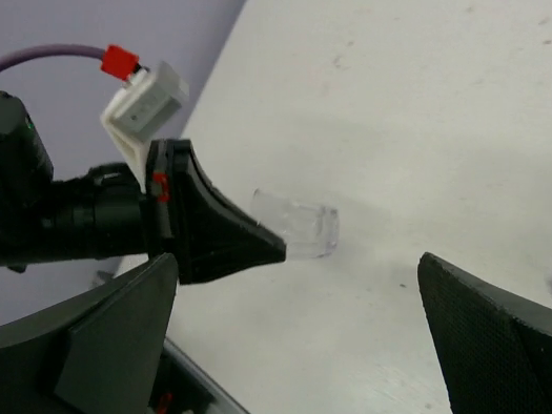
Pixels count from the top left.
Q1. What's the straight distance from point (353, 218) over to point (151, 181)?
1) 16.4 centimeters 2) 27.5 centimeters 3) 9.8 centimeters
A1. 2) 27.5 centimeters

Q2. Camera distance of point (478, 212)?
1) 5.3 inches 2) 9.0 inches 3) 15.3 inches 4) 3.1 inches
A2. 3) 15.3 inches

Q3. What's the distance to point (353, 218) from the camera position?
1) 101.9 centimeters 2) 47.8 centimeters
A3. 2) 47.8 centimeters

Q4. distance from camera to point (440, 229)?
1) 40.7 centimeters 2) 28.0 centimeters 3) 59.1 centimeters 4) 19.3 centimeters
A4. 1) 40.7 centimeters

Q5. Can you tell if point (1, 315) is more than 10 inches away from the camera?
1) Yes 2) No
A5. 1) Yes

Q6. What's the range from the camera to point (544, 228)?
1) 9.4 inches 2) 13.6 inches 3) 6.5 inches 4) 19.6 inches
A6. 2) 13.6 inches

